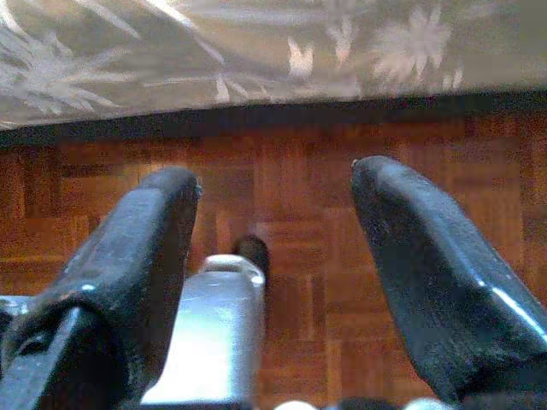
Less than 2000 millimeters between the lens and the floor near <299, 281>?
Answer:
Yes.
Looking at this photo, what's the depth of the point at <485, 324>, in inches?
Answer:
Approx. 2.2 inches.
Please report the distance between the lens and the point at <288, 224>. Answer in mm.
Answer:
Approx. 666 millimeters.
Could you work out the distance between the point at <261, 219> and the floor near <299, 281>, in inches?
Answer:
Approx. 5.6 inches.
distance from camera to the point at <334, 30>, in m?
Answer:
Approx. 0.324 meters.
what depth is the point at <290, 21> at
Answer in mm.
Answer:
Approx. 307 millimeters.
